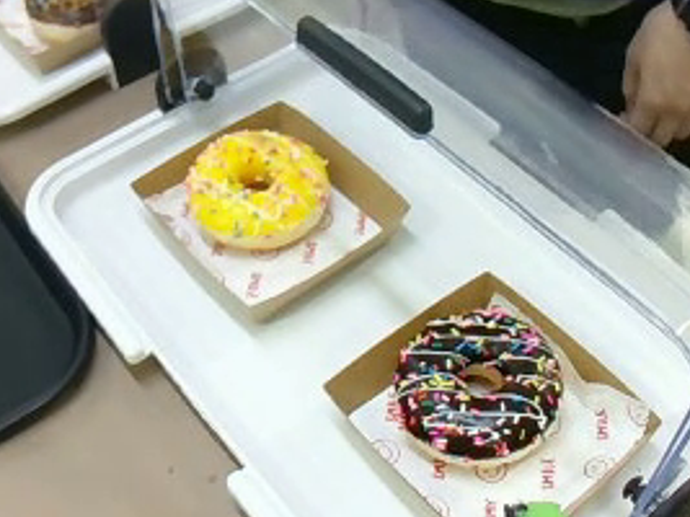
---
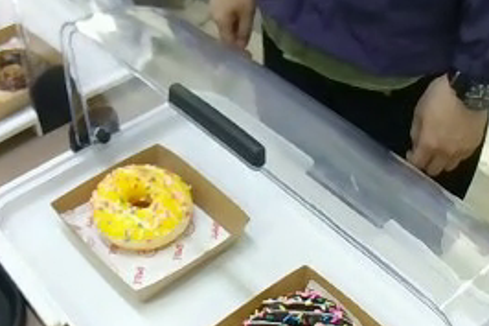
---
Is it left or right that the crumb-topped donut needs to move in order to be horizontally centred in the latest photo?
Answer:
Right.
